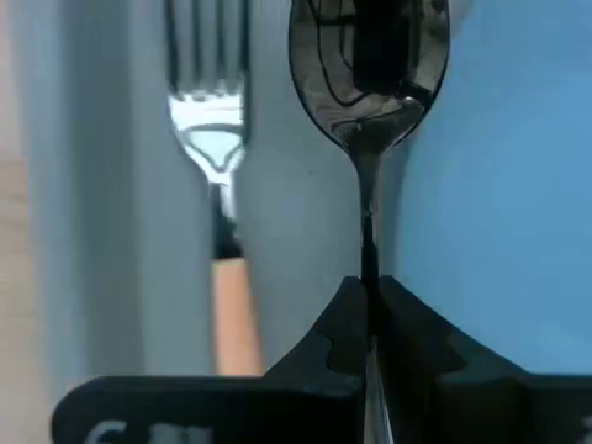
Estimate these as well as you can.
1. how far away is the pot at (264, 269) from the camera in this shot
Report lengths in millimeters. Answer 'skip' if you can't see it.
skip
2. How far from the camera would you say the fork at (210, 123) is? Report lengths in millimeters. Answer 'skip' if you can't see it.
The z-distance from the camera to the fork at (210, 123) is 114 mm.
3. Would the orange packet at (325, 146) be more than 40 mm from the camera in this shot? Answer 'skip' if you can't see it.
skip
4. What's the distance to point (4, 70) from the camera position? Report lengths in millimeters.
Judging by eye, point (4, 70) is 111 mm from the camera.
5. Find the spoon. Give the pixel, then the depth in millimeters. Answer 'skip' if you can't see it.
(369, 74), 100 mm
